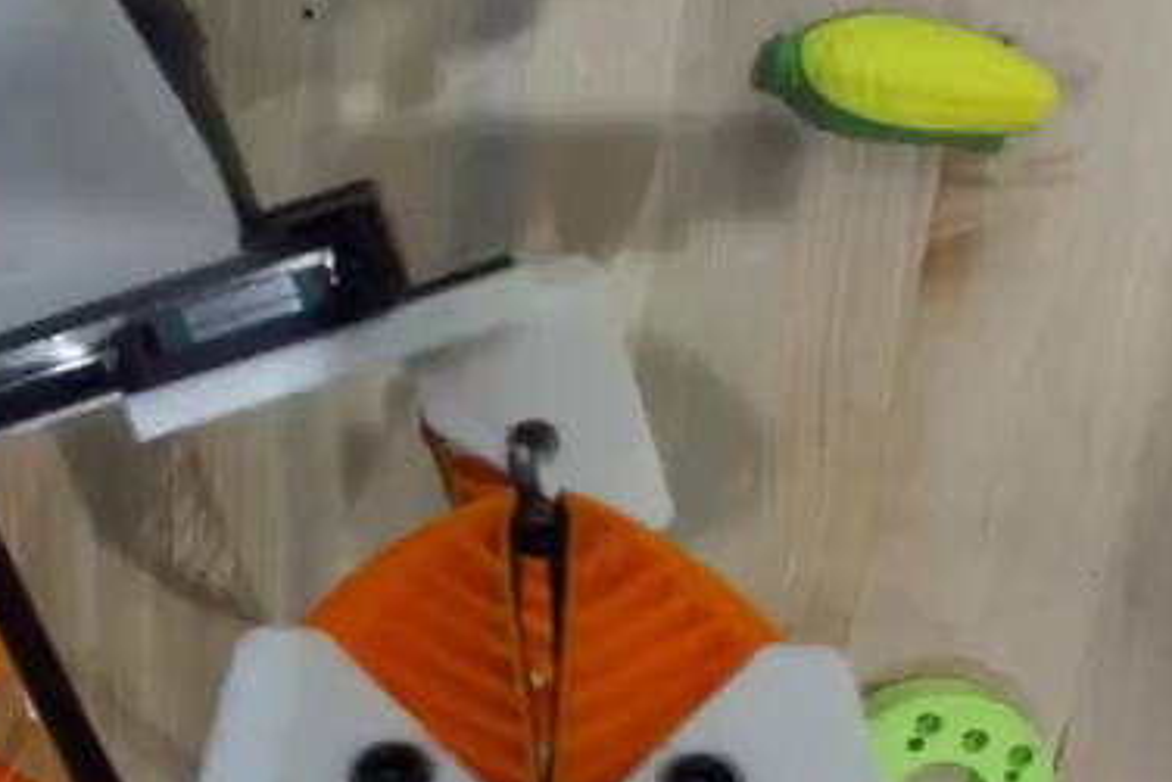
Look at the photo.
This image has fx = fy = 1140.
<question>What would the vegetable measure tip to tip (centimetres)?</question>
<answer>It comes to about 9.0 cm.</answer>
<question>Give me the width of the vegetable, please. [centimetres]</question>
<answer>Probably around 3.5 cm.</answer>
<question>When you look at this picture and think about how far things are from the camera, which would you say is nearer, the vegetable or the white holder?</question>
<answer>The white holder is nearer the lens.</answer>
